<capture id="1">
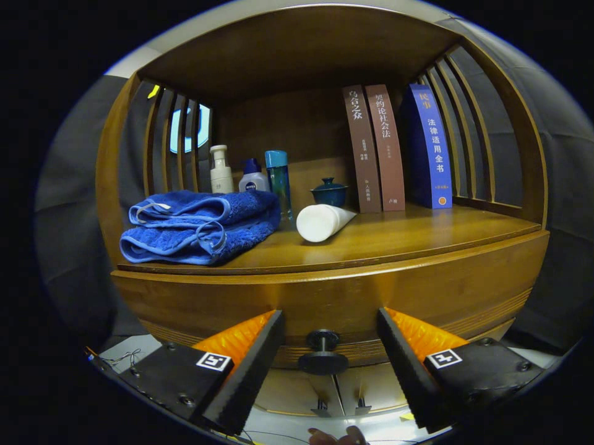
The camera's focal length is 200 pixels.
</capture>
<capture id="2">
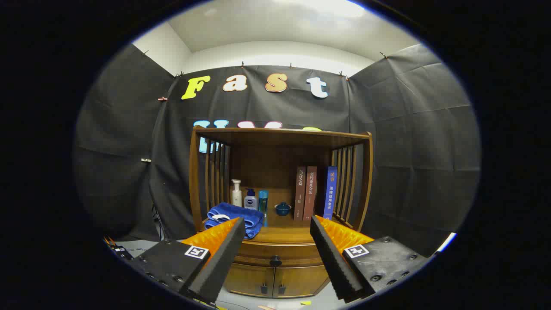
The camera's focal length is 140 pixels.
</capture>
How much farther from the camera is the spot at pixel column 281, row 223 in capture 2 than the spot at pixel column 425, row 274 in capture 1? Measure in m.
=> 0.409
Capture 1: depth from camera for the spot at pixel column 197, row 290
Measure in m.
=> 0.145
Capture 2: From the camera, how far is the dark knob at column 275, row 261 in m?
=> 0.335
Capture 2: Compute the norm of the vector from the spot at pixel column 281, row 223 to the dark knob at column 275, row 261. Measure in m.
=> 0.203
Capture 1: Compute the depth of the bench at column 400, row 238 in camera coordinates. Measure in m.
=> 0.165
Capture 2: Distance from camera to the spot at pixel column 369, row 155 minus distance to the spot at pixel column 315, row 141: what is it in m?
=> -0.123
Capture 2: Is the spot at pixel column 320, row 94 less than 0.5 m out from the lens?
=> no
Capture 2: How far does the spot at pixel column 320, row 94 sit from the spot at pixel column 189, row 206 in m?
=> 1.735
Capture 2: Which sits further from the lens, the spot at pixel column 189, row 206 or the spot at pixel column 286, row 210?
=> spot at pixel column 189, row 206
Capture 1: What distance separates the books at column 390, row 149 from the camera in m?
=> 0.288
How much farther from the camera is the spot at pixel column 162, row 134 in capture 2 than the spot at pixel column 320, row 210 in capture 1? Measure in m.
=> 0.800
